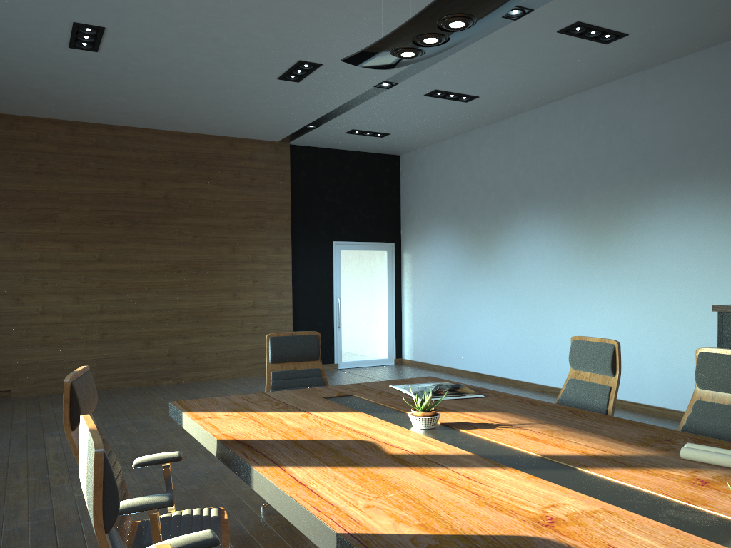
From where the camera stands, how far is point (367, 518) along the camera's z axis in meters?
1.77

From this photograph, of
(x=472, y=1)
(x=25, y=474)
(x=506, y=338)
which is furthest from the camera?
(x=506, y=338)

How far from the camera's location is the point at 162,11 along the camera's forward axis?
5.20 m

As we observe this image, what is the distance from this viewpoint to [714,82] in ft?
20.1

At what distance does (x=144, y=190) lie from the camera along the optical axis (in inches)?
357

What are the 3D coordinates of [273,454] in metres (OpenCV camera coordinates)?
(-0.36, 0.59, 2.45)

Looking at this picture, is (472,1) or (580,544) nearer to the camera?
(580,544)

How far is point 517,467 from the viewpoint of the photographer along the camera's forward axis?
7.38 ft

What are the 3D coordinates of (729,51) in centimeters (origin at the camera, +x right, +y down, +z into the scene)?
(345, -238, 599)

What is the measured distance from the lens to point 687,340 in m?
6.45

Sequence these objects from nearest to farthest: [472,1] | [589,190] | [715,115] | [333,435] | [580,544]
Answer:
[580,544] < [472,1] < [333,435] < [715,115] < [589,190]

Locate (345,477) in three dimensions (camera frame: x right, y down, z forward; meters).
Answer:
(-0.07, 0.59, 2.14)

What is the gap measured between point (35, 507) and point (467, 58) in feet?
17.9

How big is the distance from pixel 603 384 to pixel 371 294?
7.56 m

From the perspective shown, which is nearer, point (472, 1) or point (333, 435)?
point (472, 1)

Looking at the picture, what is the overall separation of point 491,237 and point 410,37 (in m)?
6.53

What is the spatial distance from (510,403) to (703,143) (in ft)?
14.3

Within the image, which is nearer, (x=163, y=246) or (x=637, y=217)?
(x=637, y=217)

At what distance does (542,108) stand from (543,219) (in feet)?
4.66

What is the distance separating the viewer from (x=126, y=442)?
587cm

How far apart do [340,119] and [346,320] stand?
11.6 feet

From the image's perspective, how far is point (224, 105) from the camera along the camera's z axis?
7.99 metres

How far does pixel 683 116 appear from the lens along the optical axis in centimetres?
642
